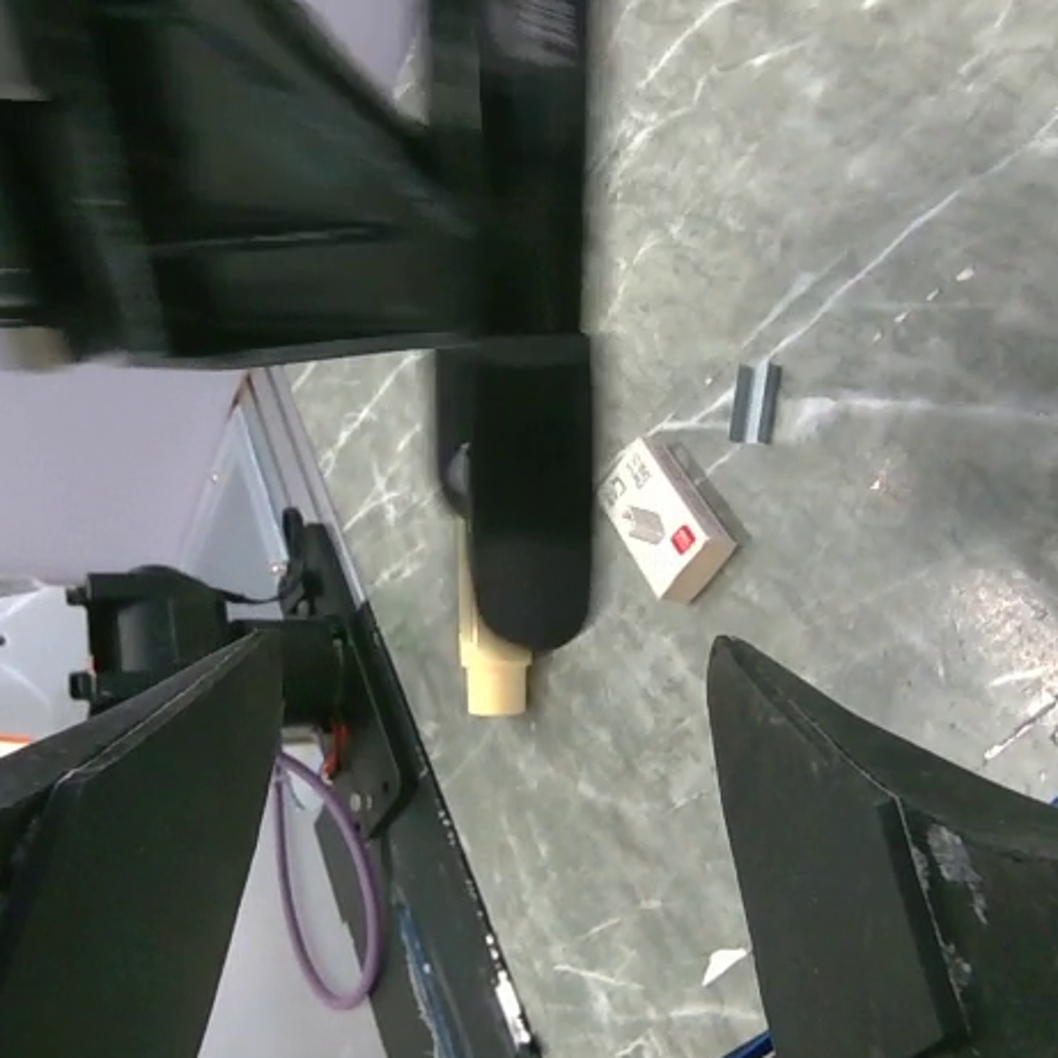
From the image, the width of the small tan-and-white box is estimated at 3.2 cm.
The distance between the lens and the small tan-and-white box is 31.3 cm.
